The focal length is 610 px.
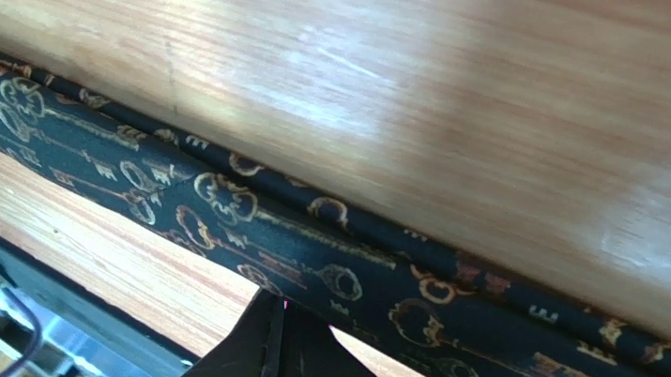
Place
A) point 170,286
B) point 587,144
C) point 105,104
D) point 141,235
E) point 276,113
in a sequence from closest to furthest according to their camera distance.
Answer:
point 587,144
point 276,113
point 105,104
point 141,235
point 170,286

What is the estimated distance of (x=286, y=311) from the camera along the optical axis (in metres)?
0.12

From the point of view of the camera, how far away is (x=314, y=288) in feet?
0.37

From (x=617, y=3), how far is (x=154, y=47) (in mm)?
69

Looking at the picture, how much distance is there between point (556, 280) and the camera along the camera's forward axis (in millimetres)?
87

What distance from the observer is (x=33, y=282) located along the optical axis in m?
0.41

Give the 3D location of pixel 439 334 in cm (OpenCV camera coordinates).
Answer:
(1.7, 2.4, 10.0)

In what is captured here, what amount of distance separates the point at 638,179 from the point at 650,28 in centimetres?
1.9

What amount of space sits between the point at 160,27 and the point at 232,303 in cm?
11.6

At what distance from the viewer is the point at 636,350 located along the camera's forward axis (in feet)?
0.28

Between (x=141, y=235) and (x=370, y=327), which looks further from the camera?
(x=141, y=235)

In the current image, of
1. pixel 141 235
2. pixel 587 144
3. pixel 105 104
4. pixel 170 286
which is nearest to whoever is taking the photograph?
pixel 587 144

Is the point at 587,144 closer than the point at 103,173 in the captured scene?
Yes

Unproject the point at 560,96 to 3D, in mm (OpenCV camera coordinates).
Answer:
(22, -9, 63)

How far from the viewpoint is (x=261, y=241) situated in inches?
4.35

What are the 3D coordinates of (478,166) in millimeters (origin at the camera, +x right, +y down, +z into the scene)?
(18, -3, 78)

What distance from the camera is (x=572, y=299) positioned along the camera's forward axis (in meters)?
0.09

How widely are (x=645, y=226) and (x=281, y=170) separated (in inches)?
2.25

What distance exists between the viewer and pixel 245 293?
17.3cm

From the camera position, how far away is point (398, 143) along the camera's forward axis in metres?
0.08

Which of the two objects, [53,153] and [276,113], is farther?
[53,153]

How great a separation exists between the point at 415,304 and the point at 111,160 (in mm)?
67

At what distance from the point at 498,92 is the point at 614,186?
0.054 feet
